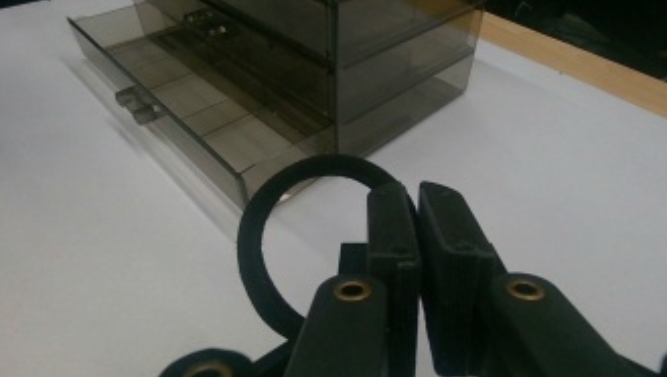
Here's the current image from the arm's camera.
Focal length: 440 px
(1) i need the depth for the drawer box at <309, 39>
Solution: 221 millimetres.
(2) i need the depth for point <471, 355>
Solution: 74 millimetres.
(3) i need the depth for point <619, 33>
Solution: 1592 millimetres.
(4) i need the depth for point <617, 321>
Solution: 197 millimetres.
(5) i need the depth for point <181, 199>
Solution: 251 millimetres.
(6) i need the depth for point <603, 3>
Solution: 1642 millimetres.
